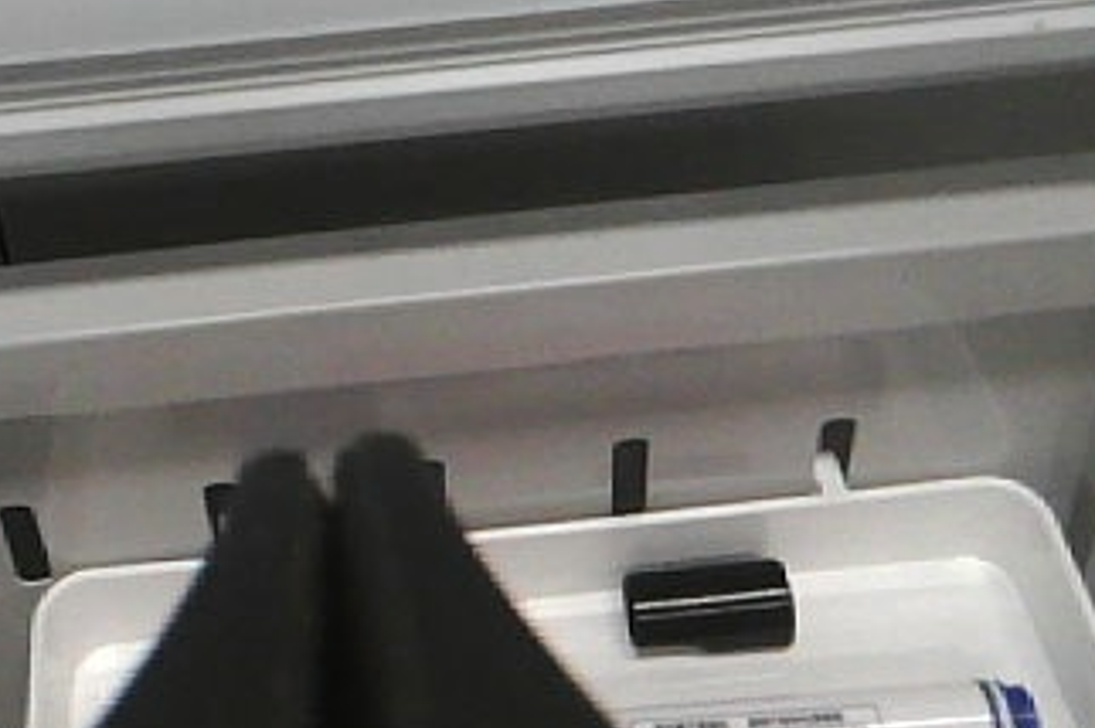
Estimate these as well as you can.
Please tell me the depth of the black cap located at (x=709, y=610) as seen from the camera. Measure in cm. Its depth is about 33.0 centimetres.
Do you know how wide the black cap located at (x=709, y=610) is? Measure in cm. Around 1.9 centimetres, I'd say.
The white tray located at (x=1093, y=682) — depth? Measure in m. Roughly 0.302 metres from the viewpoint.
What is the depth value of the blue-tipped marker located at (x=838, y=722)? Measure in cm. 30.8 centimetres, roughly.
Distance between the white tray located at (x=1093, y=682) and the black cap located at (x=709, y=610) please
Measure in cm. 6.9 centimetres or so.
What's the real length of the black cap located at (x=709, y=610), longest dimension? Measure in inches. Looks like 1.3 inches.
